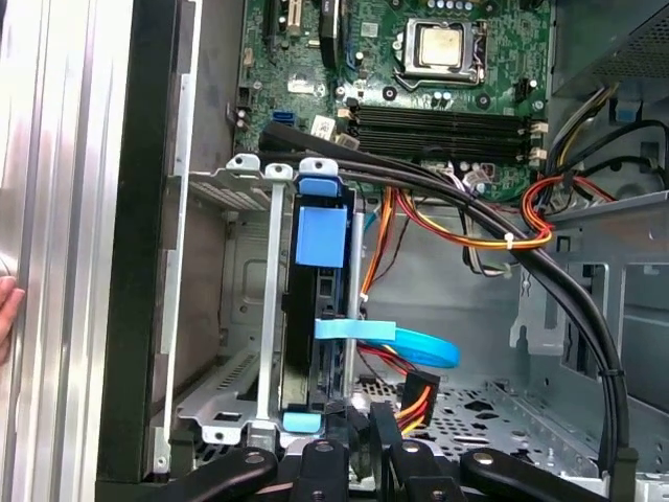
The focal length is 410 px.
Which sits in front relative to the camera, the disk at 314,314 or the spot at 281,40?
the disk at 314,314
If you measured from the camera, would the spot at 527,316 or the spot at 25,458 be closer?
the spot at 527,316
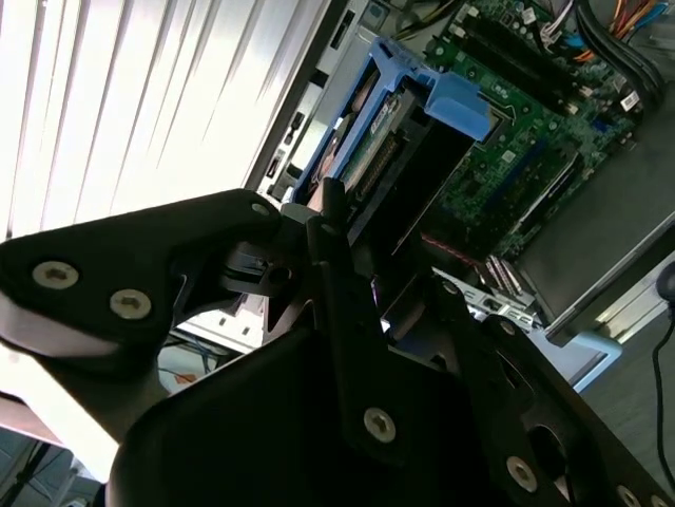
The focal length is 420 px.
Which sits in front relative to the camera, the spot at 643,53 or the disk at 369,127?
the disk at 369,127
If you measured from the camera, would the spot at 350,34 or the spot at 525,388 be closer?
the spot at 525,388
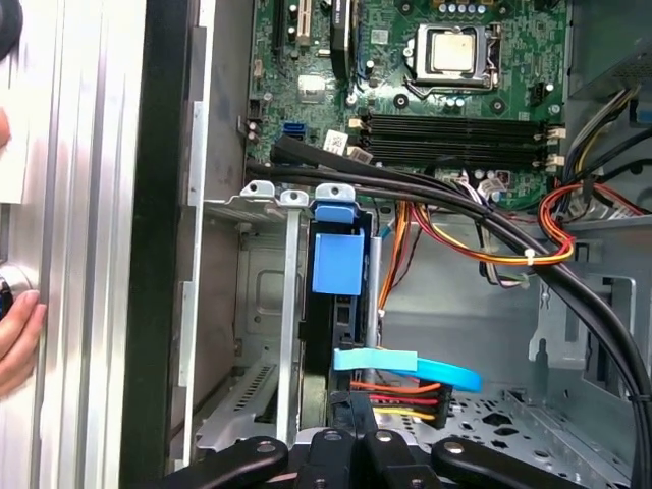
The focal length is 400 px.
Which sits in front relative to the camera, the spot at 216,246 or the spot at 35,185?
the spot at 216,246
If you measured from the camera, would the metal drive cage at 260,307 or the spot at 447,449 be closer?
the spot at 447,449
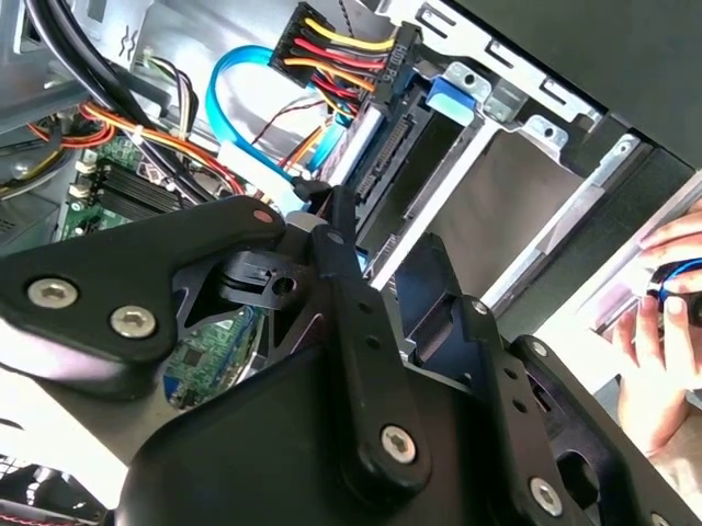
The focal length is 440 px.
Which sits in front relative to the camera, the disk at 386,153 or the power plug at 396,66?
the power plug
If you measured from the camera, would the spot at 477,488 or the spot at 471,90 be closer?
the spot at 477,488
